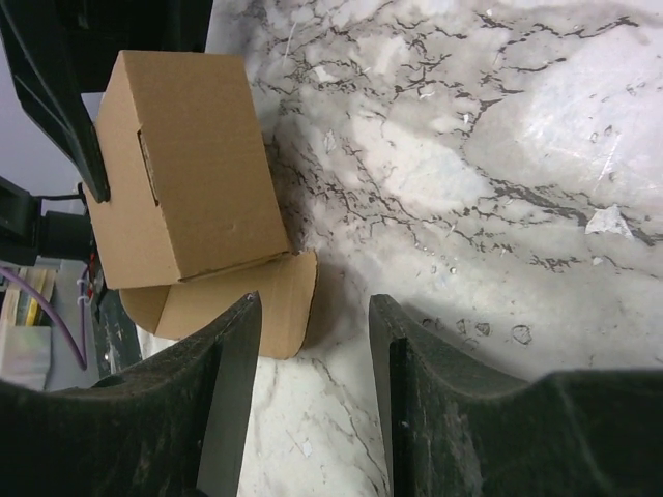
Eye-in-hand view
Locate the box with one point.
(x=186, y=166)
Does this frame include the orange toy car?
Nope
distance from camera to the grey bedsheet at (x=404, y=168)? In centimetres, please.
I don't see any grey bedsheet in this image.
